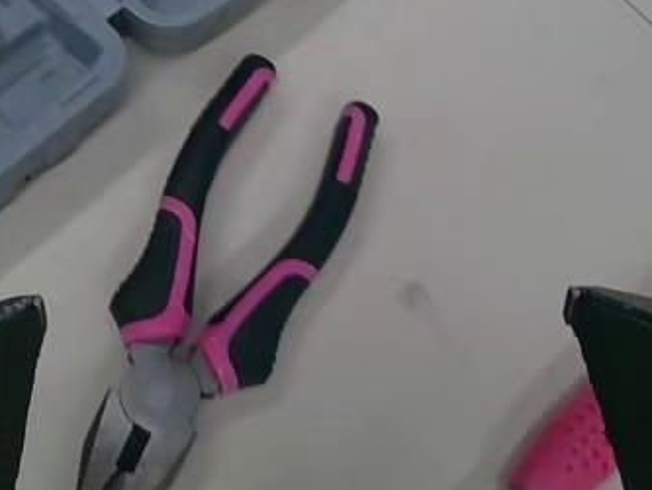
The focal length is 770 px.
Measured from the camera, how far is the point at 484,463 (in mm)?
225

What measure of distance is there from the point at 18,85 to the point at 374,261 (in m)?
0.12

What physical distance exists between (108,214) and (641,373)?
0.17m

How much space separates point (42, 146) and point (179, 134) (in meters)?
0.04

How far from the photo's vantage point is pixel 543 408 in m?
0.23

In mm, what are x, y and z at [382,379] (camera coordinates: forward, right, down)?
(227, 16, 39)

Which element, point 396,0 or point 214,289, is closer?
point 214,289

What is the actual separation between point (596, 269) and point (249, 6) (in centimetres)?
14.3

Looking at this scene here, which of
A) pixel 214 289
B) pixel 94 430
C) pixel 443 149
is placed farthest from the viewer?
pixel 443 149

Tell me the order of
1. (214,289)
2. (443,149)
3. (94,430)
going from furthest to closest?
(443,149), (214,289), (94,430)

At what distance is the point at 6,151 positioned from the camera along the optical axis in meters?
0.21

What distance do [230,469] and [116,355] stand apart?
0.04m

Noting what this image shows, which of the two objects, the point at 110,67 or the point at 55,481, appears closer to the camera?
the point at 55,481

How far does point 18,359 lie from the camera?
0.09 metres

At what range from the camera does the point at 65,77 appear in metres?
0.24

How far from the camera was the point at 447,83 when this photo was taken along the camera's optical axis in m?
0.27

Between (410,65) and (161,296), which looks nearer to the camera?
(161,296)

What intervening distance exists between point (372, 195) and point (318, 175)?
0.02 meters

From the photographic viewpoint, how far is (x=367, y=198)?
0.808 feet

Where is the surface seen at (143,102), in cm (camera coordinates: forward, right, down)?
(24.3, -5.9, -4.6)

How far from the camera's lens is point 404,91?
265mm

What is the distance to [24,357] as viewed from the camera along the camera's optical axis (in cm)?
8.9

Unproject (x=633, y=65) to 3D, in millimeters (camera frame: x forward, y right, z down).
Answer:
(291, 110, -65)
